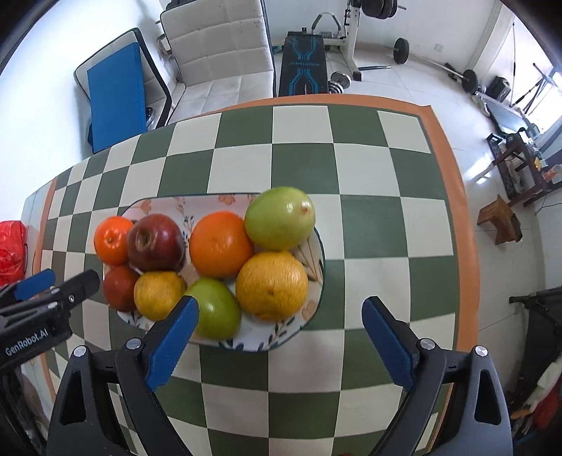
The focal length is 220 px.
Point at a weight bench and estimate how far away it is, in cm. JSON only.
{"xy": [303, 63], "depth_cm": 104.0}
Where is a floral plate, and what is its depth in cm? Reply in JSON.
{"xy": [154, 207], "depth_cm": 23.4}
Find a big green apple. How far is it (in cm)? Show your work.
Position in the image: (279, 218)
Edges: (245, 216), (315, 221)
Span in pixels = √((315 − 245)² + (221 − 216)²) = 70 px
Actual span ≈ 5.8 cm
Distance from the camera = focal length × actual span ÷ span in pixels = 220 × 5.8 ÷ 70 = 18.2 cm
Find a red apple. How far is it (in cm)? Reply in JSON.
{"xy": [154, 241], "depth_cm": 18.2}
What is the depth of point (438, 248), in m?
0.21
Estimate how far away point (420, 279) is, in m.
0.21
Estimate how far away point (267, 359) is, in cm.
20.6
